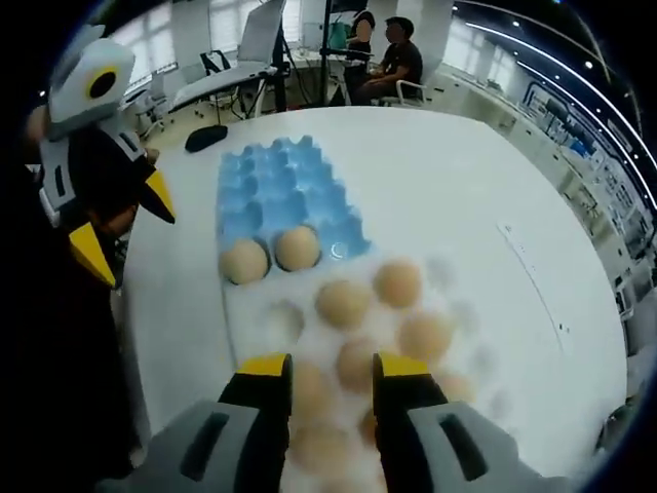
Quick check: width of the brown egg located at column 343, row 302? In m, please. 0.040 m
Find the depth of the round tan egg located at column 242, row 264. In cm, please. 16.8 cm
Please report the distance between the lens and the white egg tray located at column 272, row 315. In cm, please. 16.1 cm
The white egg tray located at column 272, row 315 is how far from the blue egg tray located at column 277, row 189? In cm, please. 15.5 cm
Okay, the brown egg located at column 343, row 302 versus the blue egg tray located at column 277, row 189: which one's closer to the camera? the brown egg
